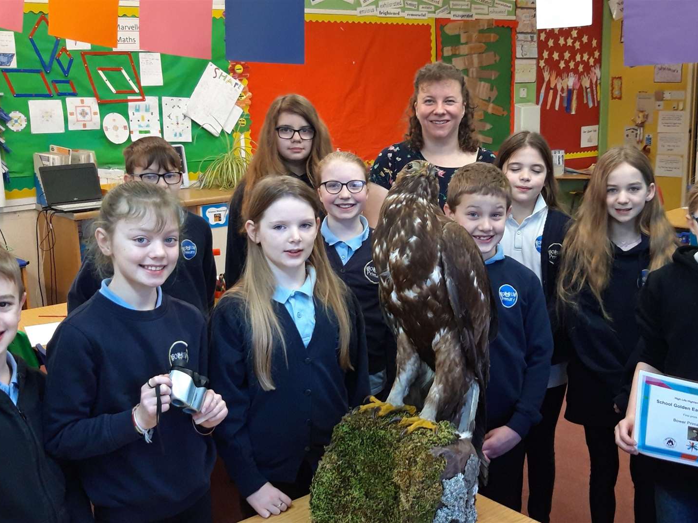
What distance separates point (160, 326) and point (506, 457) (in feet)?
3.91

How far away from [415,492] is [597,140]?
7.39 metres

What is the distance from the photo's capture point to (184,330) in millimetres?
1732

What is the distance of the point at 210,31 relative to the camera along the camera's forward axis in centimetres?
227

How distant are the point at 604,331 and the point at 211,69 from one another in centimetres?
378

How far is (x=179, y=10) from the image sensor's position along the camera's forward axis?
229 centimetres

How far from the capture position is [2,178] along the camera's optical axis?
4.47 meters

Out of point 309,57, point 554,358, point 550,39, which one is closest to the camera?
point 554,358

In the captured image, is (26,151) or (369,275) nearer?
(369,275)

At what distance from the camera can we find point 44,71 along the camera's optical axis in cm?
454

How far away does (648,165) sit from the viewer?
230 cm

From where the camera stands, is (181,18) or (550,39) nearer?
(181,18)

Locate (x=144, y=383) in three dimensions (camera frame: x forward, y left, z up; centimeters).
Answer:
(166, 47, -28)

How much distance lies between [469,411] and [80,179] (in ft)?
11.6

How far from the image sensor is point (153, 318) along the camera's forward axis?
5.51ft

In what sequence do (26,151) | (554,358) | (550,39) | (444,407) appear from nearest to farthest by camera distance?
(444,407) → (554,358) → (26,151) → (550,39)

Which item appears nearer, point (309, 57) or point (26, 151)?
point (26, 151)

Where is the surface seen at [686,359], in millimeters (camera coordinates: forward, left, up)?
(1807, -862, -251)

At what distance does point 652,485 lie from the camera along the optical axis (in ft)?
6.98

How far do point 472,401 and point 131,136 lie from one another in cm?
388

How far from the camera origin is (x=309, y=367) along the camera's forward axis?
6.00ft

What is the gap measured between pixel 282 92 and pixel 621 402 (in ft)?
13.5

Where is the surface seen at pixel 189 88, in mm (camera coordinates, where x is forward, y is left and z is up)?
(5112, 1135, 1236)
